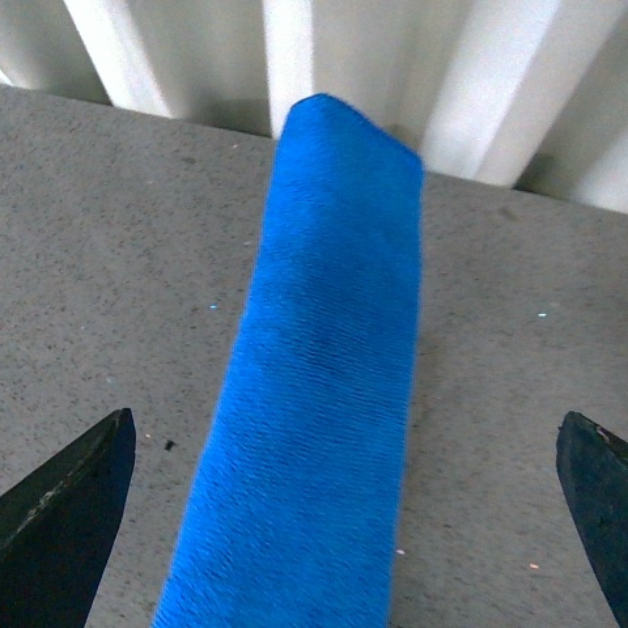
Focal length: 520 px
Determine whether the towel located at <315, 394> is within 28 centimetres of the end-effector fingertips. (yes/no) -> Yes
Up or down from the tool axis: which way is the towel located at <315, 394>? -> Down
